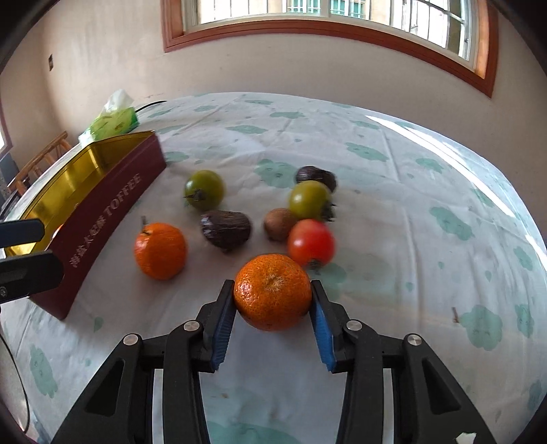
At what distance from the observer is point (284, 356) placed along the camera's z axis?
106 mm

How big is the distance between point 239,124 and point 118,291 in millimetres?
308

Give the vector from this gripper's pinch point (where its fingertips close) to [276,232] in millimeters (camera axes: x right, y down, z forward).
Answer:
(2, -36, 21)

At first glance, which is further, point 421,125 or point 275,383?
point 421,125

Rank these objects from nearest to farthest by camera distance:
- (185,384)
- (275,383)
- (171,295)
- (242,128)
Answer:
(185,384) < (275,383) < (171,295) < (242,128)

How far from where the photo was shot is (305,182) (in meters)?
0.156

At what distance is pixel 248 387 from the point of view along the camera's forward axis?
3.68 inches

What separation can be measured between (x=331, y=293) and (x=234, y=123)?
0.320 metres

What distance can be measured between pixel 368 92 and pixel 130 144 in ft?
2.680

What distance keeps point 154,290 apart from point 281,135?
25.9 cm

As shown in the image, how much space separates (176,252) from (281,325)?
0.081 metres

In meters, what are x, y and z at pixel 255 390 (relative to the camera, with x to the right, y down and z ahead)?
(-0.009, 0.088, 0.093)

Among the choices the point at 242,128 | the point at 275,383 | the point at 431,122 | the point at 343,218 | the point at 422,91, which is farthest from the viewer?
the point at 431,122

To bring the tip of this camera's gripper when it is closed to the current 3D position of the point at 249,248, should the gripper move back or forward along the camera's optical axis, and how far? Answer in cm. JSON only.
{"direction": "forward", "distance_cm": 2.8}

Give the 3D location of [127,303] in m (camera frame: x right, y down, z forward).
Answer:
(-0.107, 0.052, 0.123)

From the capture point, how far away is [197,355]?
0.064m

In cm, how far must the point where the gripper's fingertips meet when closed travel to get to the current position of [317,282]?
3.2

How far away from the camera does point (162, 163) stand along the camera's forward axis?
23.0cm

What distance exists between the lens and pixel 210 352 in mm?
67

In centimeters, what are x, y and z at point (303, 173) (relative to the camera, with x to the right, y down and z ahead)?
(2.7, -5.1, 17.6)

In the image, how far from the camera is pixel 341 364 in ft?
0.204

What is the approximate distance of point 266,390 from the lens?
0.092 m

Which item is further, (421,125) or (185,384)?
(421,125)

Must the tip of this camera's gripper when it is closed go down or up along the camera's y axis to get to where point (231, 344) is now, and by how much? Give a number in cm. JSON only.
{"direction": "down", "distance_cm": 3.0}

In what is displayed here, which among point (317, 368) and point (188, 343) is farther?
point (317, 368)

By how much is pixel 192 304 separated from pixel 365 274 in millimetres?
123

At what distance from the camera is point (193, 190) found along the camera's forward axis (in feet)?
0.533
